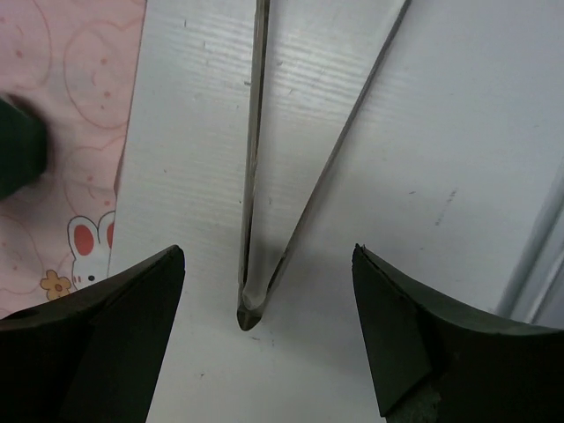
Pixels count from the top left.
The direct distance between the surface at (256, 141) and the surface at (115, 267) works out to 139 mm.
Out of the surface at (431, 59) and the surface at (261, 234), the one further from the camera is the surface at (261, 234).
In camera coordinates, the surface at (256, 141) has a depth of 218 mm.
